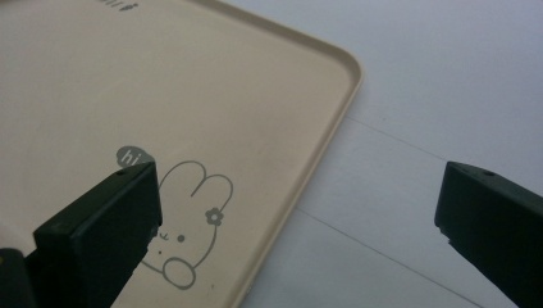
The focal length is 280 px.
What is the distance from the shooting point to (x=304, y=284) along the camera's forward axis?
0.170 metres

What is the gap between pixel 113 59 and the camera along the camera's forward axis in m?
0.255

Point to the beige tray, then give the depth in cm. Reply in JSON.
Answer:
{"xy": [128, 82], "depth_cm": 24.1}

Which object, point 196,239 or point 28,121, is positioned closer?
point 196,239

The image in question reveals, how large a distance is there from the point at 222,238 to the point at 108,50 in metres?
0.212

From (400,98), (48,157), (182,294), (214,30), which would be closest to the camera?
(182,294)

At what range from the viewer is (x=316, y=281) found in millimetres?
171

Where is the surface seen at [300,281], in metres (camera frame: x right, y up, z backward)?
(0.018, -0.078, -0.170)

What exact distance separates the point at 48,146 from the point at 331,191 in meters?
0.212

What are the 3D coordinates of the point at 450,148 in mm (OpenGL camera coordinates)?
(145, 4, -224)

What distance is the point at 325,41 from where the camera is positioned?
0.854 ft

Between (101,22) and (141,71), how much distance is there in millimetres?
96

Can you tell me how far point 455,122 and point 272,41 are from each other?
180mm

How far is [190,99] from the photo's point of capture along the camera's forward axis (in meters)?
0.233

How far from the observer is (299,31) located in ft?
0.872

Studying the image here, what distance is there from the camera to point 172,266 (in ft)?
0.560

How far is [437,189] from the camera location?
0.206 metres

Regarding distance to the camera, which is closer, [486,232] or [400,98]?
[486,232]
